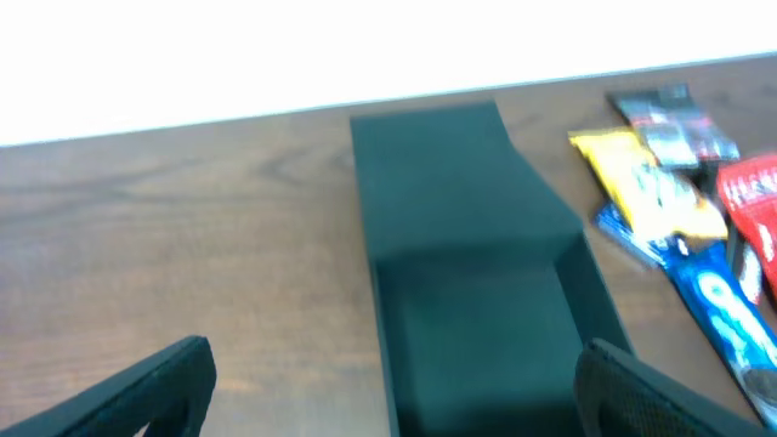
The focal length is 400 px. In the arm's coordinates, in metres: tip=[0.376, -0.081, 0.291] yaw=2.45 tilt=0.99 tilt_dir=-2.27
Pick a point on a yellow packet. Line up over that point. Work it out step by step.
Yellow packet: pixel (664, 208)
Going straight down, the gripper lands at: (387, 426)
Error right in the image ≈ 0.288 m
Error up in the image ≈ 0.202 m
Image right, in the arm's axes = (cos(yaw), sin(yaw)) = (cos(2.45), sin(2.45)) = (-0.770, 0.638)
Image up, in the arm's axes = (-sin(yaw), cos(yaw)) = (-0.638, -0.770)
Move = error right × image right + error up × image up = 0.288 × (-0.770, 0.638) + 0.202 × (-0.638, -0.770) = (-0.351, 0.028) m
Target = tip + move = (0.376, -0.081) + (-0.351, 0.028) = (0.025, -0.053) m
Length of the move = √((-0.351)² + 0.028²) = 0.352 m
Lined up to begin with (within 0.02 m)? 0.352 ≥ 0.02, so no
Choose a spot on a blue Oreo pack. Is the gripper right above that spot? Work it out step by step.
Blue Oreo pack: pixel (741, 335)
Going straight down, the gripper lands at: (387, 426)
Error right in the image ≈ 0.316 m
Error up in the image ≈ 0.071 m
Image right, in the arm's axes = (cos(yaw), sin(yaw)) = (cos(2.45), sin(2.45)) = (-0.770, 0.638)
Image up, in the arm's axes = (-sin(yaw), cos(yaw)) = (-0.638, -0.770)
Move = error right × image right + error up × image up = 0.316 × (-0.770, 0.638) + 0.071 × (-0.638, -0.770) = (-0.289, 0.147) m
Target = tip + move = (0.376, -0.081) + (-0.289, 0.147) = (0.087, 0.066) m
Length of the move = √((-0.289)² + 0.147²) = 0.324 m
Lined up (within 0.02 m)? 0.324 ≥ 0.02, so no
